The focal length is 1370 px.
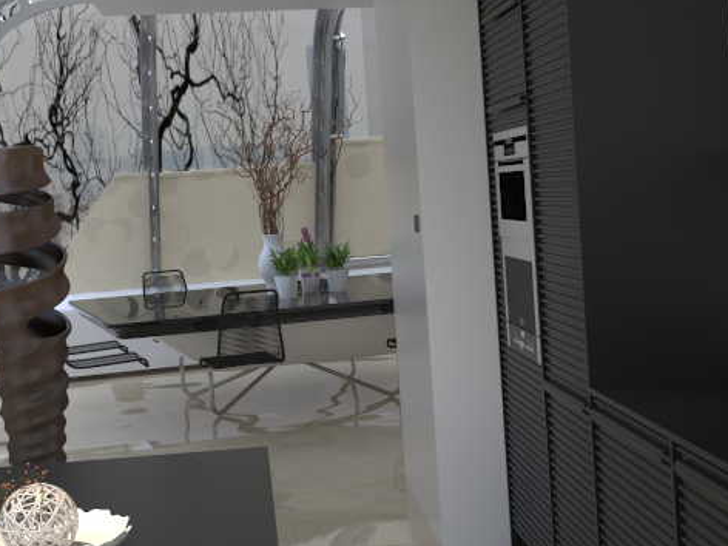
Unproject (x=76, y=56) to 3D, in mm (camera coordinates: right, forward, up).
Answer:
(-2417, 11386, 1821)

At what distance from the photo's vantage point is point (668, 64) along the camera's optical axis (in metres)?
4.00

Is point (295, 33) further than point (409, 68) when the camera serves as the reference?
Yes

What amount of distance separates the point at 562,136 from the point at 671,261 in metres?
0.50

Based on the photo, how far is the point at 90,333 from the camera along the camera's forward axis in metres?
11.5

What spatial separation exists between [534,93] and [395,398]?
5.27 metres

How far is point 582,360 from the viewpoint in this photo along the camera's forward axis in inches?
163

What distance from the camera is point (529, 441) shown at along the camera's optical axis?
5.02 m

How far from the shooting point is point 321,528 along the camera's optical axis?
6034 millimetres

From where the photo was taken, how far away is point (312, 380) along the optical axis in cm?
1076

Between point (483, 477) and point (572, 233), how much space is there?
1630 mm

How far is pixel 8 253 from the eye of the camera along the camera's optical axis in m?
7.02

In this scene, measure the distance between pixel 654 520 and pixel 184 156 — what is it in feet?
29.3

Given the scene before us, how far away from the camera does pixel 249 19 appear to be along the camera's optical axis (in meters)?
11.7

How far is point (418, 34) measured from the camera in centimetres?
535

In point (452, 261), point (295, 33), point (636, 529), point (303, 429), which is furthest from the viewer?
point (295, 33)

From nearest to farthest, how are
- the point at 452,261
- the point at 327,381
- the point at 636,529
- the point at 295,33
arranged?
1. the point at 636,529
2. the point at 452,261
3. the point at 327,381
4. the point at 295,33

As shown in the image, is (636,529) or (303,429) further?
(303,429)

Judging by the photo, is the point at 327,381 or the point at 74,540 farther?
the point at 327,381

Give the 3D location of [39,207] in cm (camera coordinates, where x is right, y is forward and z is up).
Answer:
(-170, 710, 34)

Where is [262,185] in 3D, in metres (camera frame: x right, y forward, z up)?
(-0.72, 9.64, 0.62)

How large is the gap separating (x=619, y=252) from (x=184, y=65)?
8.21 m

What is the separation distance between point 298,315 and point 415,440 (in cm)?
257
